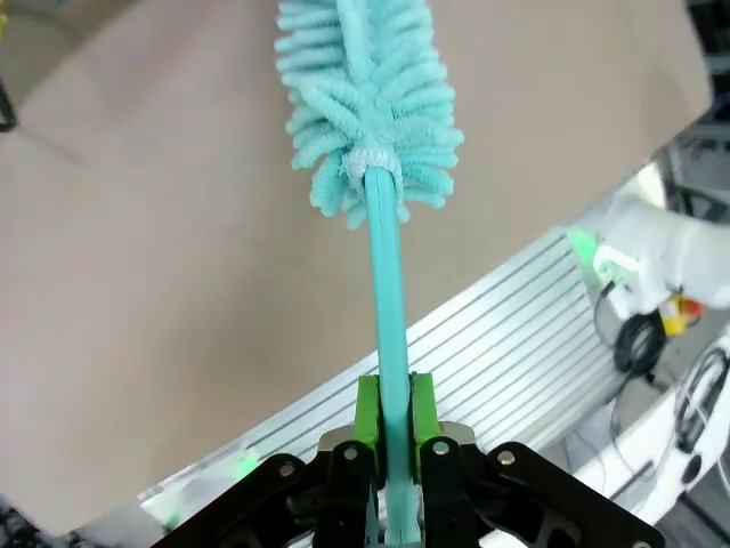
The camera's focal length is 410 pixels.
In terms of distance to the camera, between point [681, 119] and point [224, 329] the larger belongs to point [681, 119].
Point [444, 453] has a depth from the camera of 10.0 cm.
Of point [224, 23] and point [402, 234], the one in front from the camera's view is point [224, 23].
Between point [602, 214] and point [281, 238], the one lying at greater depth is point [602, 214].
